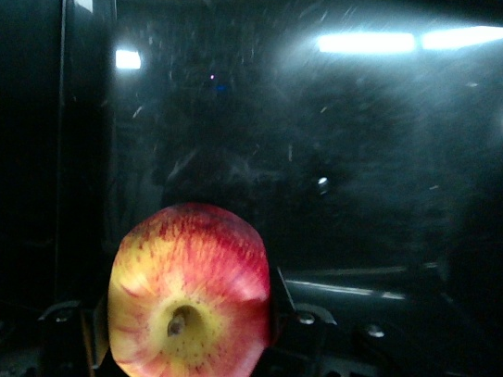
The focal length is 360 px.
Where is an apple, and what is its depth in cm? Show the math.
Pixel: (188, 298)
Endpoints: (108, 289), (269, 289)
Size in the image = 269 − 108 = 161 px
Real size ≈ 5.8 cm
Distance from the camera = focal length × real size / size in the image = 360 × 5.8 / 161 = 13.0 cm
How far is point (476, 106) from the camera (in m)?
0.18
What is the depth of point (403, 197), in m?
0.20
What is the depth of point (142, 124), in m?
0.20
